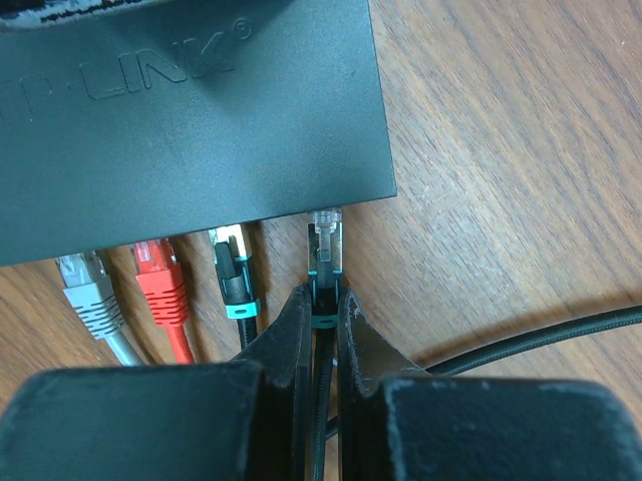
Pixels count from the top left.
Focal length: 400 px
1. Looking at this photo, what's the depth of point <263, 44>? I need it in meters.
0.110
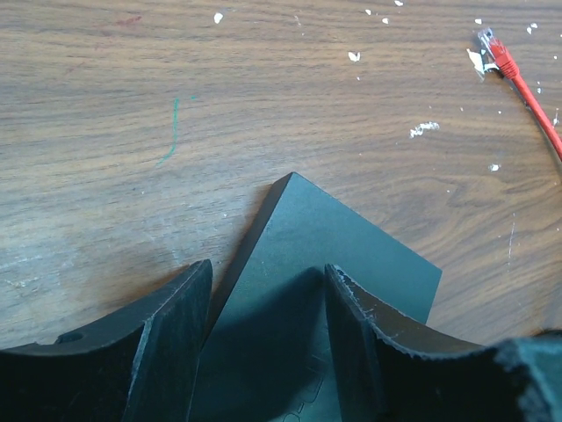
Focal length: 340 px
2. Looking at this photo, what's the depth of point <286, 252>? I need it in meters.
0.148
